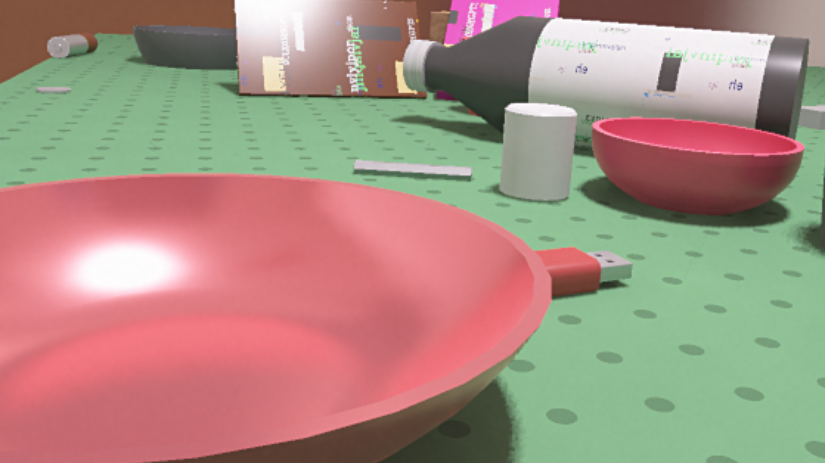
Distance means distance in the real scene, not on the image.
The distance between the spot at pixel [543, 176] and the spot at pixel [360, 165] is 8 cm.
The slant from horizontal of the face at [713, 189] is 61°.
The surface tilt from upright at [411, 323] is 54°.
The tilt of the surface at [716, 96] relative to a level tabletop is 82°.
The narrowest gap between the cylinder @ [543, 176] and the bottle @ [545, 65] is 7 cm.
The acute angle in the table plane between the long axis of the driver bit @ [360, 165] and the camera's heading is 87°.
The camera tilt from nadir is 73°.
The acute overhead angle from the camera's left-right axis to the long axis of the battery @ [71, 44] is 89°.
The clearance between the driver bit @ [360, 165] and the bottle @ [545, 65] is 8 cm.
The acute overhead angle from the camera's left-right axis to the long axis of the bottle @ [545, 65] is 30°.
